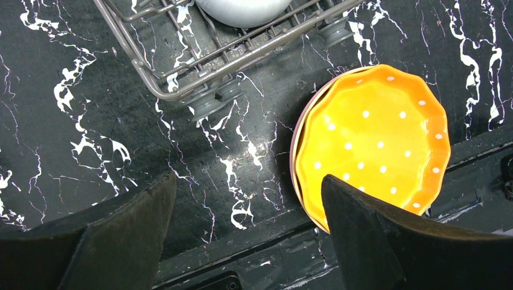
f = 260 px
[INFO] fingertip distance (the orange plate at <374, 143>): 204 mm.
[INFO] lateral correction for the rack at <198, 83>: Left: 36 mm.
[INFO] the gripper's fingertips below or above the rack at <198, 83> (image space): Below.
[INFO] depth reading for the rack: 187 mm.
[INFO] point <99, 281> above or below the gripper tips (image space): Below.
